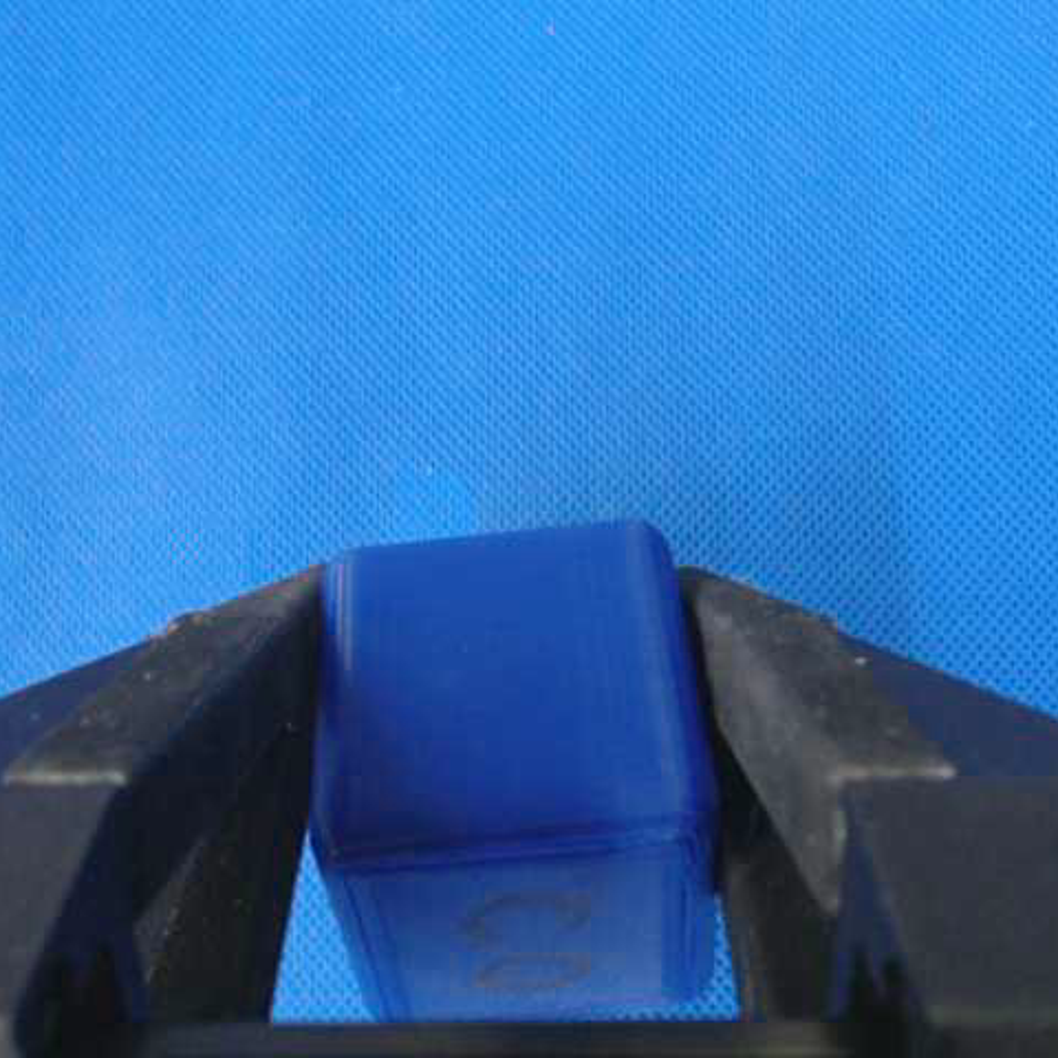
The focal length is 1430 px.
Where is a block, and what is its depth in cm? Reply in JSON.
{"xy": [510, 715], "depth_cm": 13.5}
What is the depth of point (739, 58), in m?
0.221
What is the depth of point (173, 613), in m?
0.215
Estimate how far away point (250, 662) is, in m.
0.122
